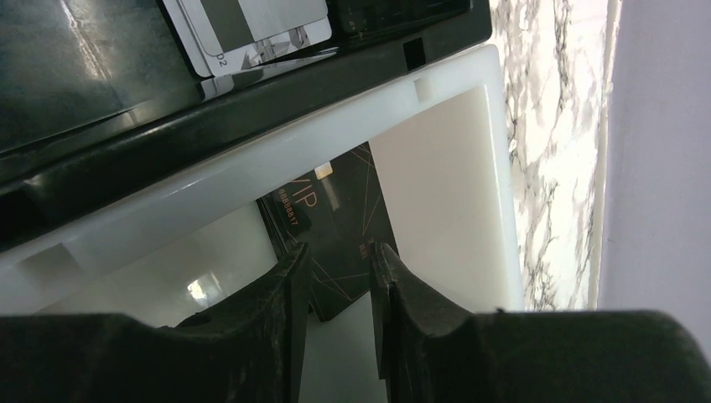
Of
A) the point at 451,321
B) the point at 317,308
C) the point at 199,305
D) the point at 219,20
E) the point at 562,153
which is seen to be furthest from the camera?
the point at 562,153

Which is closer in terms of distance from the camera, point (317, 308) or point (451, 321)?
point (451, 321)

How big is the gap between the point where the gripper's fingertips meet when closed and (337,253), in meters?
0.03

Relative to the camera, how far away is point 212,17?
125 mm

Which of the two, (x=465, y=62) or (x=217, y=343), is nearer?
(x=217, y=343)

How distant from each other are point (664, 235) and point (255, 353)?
0.45 m

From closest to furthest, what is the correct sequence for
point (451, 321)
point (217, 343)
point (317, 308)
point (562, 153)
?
1. point (217, 343)
2. point (451, 321)
3. point (317, 308)
4. point (562, 153)

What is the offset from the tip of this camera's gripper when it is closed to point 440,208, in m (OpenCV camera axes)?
(0.041, -0.016, 0.003)

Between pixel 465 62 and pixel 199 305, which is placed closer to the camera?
pixel 465 62

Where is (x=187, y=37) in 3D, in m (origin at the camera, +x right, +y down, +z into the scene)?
(-0.058, -0.057, 0.123)

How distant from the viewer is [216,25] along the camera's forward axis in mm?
126

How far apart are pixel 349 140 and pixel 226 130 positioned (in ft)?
0.10

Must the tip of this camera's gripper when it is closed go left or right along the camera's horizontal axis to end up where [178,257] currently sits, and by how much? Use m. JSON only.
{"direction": "left", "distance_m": 0.064}

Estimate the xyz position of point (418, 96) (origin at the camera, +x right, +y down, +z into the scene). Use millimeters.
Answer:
(16, -29, 98)

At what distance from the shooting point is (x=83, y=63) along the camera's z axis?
0.11 m

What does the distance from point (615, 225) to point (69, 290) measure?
0.48 m

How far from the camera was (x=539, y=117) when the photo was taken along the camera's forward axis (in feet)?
0.92

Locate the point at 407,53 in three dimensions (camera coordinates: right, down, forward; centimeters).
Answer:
(1.3, -3.9, 9.4)

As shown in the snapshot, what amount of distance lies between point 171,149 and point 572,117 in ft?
1.10

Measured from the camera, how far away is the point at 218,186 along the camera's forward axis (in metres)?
0.07

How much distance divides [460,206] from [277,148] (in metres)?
0.09

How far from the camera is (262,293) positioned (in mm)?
90

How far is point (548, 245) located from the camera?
332 mm

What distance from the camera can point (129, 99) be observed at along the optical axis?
123 millimetres

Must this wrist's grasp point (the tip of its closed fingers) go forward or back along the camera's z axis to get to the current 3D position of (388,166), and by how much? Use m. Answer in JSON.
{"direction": "forward", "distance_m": 0.020}

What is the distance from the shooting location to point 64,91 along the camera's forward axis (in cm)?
11.2

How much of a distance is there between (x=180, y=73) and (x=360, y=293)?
130 millimetres
